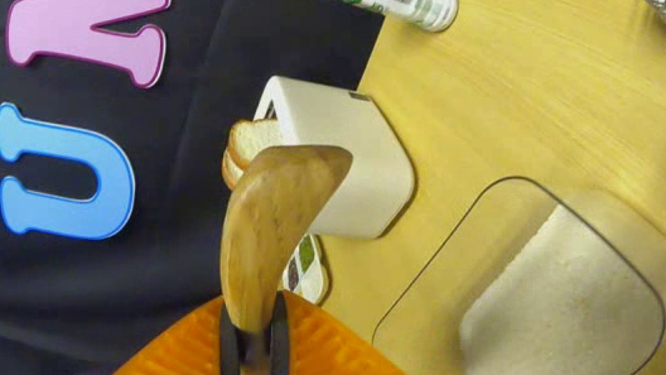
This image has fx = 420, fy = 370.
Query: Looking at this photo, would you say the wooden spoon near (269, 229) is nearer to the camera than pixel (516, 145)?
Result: yep
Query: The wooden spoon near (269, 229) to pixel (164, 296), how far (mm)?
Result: ~844 millimetres
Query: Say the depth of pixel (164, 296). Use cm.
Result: ~83.0 centimetres
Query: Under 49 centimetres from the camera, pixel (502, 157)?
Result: yep
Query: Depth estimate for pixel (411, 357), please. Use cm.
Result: ~42.8 centimetres
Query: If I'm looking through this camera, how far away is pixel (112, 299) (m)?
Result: ~0.790 metres
